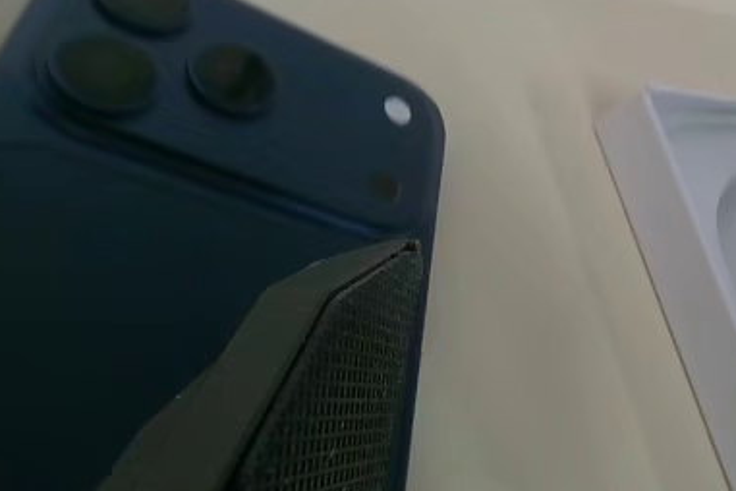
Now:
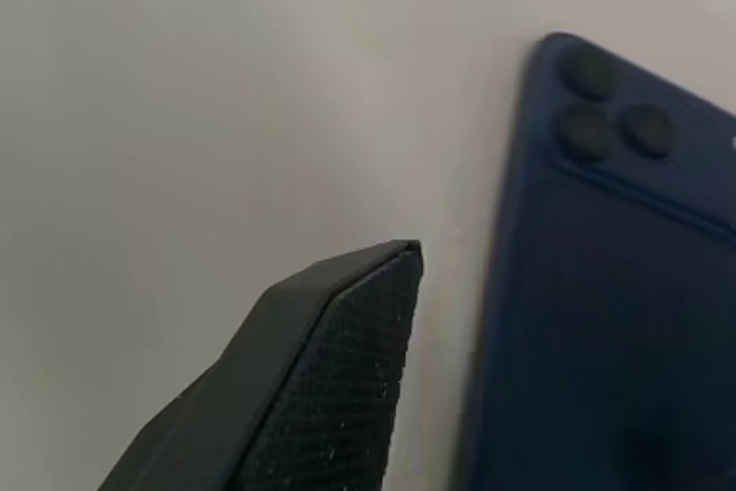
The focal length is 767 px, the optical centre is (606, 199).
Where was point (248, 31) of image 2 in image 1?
out of view
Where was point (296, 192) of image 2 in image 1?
out of view
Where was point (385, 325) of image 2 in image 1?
on the gripper
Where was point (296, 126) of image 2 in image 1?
out of view
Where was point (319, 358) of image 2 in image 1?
on the gripper
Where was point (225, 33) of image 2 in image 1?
out of view
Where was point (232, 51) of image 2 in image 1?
out of view
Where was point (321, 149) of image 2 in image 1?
out of view
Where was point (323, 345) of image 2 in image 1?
on the gripper
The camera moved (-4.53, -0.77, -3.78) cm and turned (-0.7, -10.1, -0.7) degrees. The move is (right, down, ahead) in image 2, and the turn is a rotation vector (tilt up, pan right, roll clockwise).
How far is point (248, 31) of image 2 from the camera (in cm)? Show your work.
In image 1: out of view, so can't triangulate
Estimated depth ≈ 15.7 cm
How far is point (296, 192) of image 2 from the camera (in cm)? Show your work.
In image 1: out of view, so can't triangulate
Estimated depth ≈ 14.6 cm
